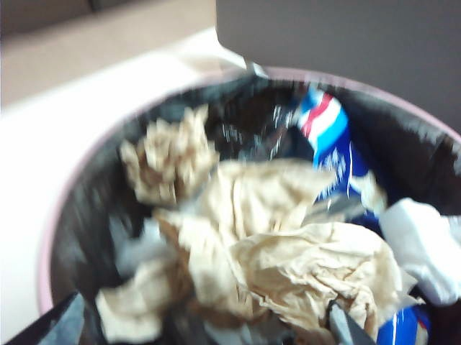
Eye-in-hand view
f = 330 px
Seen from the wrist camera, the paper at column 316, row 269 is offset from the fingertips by 40 millimeters to the right.
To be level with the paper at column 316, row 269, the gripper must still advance 26 millimeters.
